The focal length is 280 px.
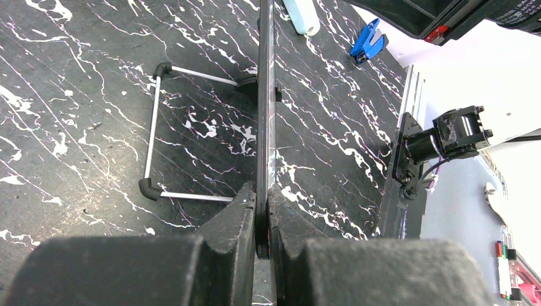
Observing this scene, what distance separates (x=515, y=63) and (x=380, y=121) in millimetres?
395

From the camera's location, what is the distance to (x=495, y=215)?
804 mm

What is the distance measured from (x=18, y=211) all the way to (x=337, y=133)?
422 millimetres

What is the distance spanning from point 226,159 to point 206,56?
0.467 feet

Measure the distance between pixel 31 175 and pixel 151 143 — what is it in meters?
0.102

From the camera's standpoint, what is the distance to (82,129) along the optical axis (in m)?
0.257

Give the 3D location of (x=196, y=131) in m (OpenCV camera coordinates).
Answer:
(-0.081, -0.029, 0.324)

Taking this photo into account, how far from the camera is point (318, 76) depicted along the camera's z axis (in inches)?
19.37

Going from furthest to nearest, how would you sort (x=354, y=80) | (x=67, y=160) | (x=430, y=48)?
(x=430, y=48) → (x=354, y=80) → (x=67, y=160)

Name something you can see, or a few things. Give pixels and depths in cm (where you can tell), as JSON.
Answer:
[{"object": "blue clip", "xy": [369, 41], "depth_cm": 58.2}, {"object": "wire board stand", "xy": [152, 129]}]

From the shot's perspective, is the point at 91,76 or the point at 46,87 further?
the point at 91,76

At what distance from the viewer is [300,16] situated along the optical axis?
1.572 ft

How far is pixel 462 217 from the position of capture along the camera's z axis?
67.0cm

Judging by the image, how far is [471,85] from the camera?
72.8 cm

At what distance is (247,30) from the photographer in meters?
0.424

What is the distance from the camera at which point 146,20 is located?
1.075 feet

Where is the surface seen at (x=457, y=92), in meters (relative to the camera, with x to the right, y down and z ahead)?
(0.534, -0.178, 0.759)

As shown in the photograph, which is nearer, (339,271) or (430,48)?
(339,271)
